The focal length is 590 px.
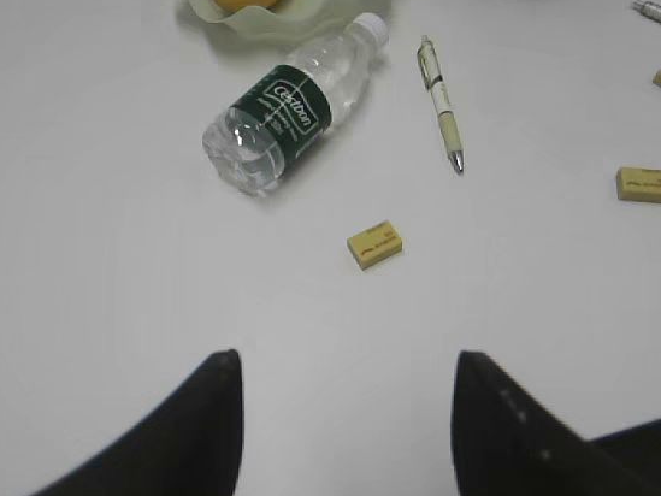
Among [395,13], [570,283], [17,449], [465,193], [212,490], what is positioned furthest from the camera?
[395,13]

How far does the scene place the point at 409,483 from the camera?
1.069ft

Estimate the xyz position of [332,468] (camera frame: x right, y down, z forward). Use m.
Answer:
(0.001, 0.122, 0.331)

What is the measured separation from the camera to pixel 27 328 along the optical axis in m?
0.383

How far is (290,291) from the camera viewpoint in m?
0.389

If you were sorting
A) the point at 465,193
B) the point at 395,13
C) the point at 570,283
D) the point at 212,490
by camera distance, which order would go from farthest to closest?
the point at 395,13
the point at 465,193
the point at 570,283
the point at 212,490

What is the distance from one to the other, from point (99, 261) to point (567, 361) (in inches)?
12.15

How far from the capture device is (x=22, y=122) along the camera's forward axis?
0.478m

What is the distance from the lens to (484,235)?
0.404 meters

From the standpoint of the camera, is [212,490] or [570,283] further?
[570,283]

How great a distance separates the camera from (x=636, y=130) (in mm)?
445

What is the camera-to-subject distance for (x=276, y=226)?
415 mm

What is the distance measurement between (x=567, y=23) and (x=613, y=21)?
0.039 m

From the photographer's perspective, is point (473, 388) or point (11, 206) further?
point (11, 206)

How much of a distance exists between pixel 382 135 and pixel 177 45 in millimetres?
206

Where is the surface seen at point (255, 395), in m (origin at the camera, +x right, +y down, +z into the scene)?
(-0.044, 0.087, 0.354)

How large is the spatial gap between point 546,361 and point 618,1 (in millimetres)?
352

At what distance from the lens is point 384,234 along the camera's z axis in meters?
0.395

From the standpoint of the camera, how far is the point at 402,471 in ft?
1.080

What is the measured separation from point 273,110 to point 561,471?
349 mm

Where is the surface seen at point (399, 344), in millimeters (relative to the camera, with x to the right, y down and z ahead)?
(42, 60, 367)

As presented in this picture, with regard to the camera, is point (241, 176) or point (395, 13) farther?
point (395, 13)

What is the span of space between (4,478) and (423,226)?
0.293 m
